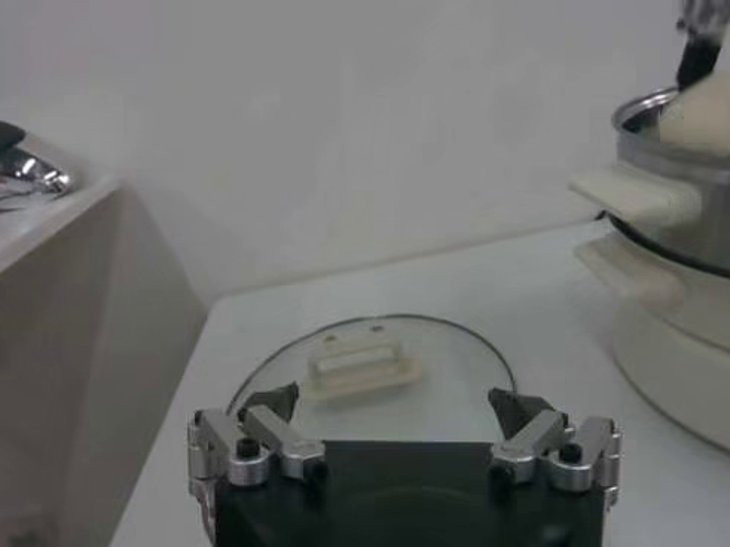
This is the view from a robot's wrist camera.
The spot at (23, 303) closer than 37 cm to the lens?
no
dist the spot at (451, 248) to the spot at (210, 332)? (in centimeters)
About 35.6 cm.
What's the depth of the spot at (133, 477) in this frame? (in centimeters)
Roughly 88.9 cm from the viewpoint.
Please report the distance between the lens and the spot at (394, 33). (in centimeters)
59.0 cm or so.
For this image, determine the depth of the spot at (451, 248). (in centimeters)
That's 71.9 cm.
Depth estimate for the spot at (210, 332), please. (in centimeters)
Maybe 64.4 cm.
